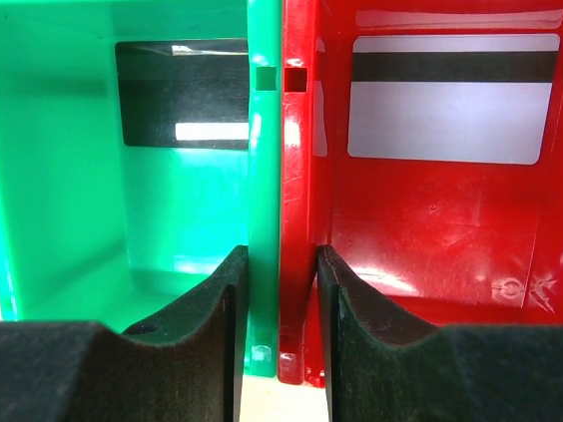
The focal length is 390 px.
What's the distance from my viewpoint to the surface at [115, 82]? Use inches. Somewhere near 8.1 inches.
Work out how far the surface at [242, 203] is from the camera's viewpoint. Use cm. Roughly 21.0 centimeters from the viewpoint.
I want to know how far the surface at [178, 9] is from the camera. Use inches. Its depth is about 5.4 inches.
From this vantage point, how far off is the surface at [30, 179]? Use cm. Depth: 16.4 centimeters.
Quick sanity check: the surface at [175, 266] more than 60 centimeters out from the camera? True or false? False
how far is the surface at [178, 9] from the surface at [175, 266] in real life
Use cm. It's about 14.2 centimeters.
